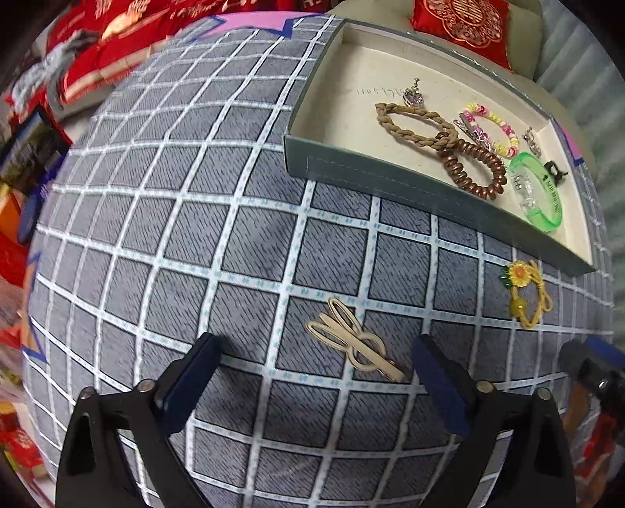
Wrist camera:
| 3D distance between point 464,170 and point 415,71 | 12.7 centimetres |
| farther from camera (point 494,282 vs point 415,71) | point 415,71 |
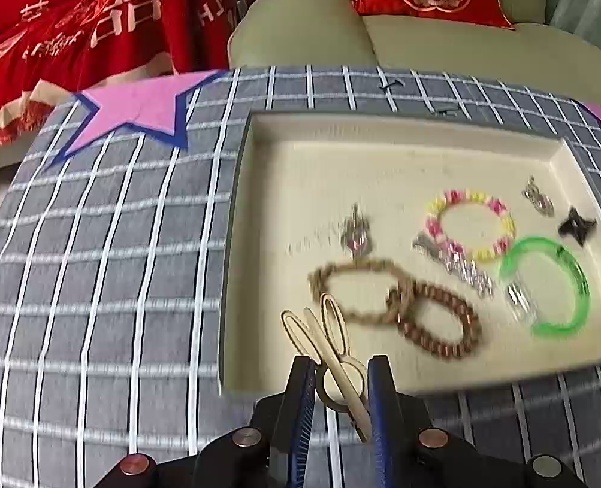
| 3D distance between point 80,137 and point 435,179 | 34.4 centimetres |
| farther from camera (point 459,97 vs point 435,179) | point 459,97 |
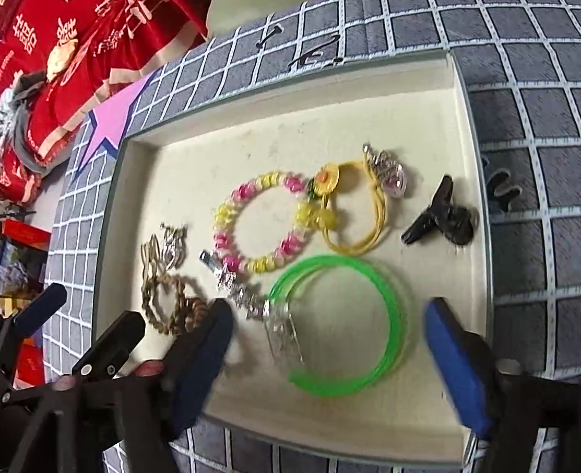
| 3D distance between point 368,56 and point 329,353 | 20.0 centimetres |
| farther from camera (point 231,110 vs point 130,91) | point 130,91 |
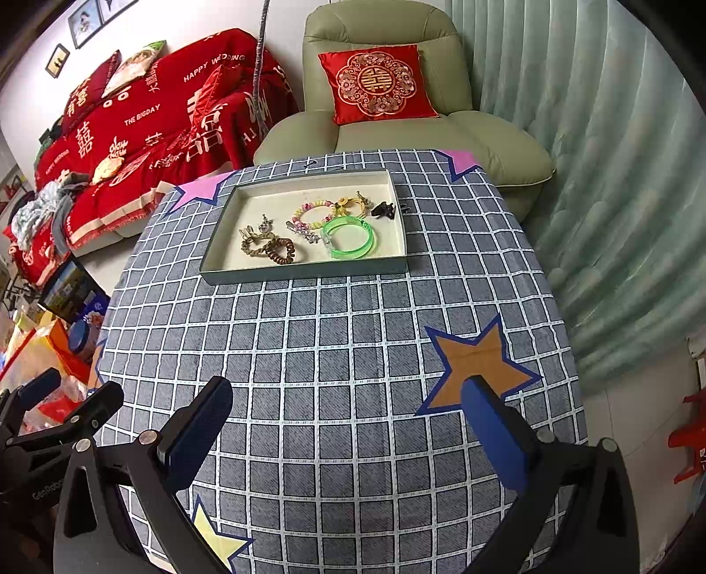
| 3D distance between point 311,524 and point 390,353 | 21.0 centimetres |
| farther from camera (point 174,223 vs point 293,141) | point 293,141 |
